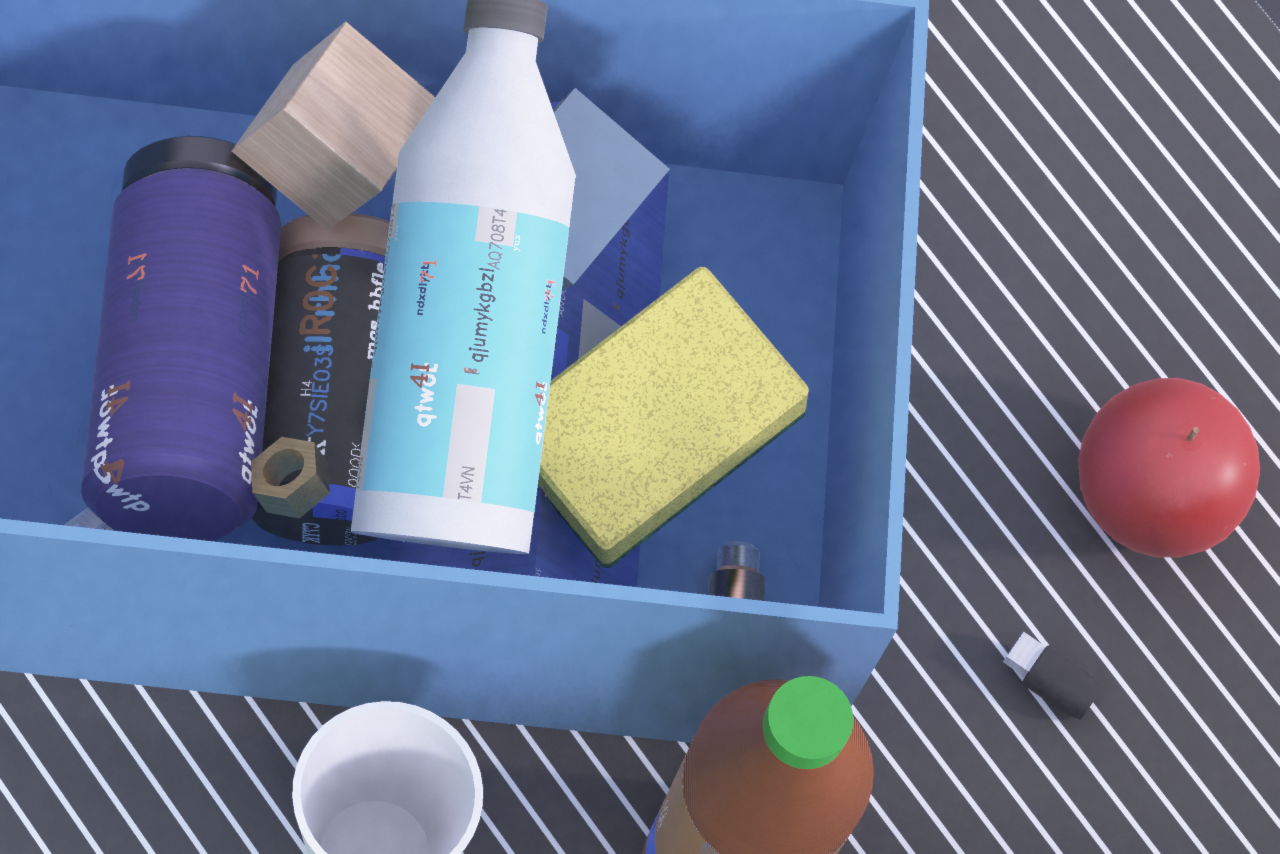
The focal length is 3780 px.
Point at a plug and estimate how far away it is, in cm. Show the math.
Location: (1053, 676)
Edges: (1012, 649), (1091, 703)
Apparent span = √((1091 − 1012)² + (703 − 649)²) = 96 px
True span ≈ 3.9 cm
Depth = focal length × true span ÷ apparent span = 3780 × 3.9 ÷ 96 = 153.6 cm
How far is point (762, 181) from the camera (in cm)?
162.2
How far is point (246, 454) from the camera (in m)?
1.412
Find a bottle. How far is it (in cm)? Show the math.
Location: (769, 775)
Edges: (681, 765), (872, 765)
Apparent span = 872 − 681 = 191 px
True span ≈ 6.9 cm
Depth = focal length × true span ÷ apparent span = 3780 × 6.9 ÷ 191 = 136.6 cm
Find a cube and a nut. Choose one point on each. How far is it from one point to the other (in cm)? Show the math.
Cube: pixel (335, 126), depth ≈ 143.5 cm
Nut: pixel (281, 466), depth ≈ 141.8 cm
Difference in the image plane ≈ 13.0 cm
Depth difference = 143.5 − 141.8 = 1.7 cm
Total distance = √(difference in the image plane² + depth difference²) = √(13.0² + 1.7²) = 13.1 cm
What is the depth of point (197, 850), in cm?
149.2
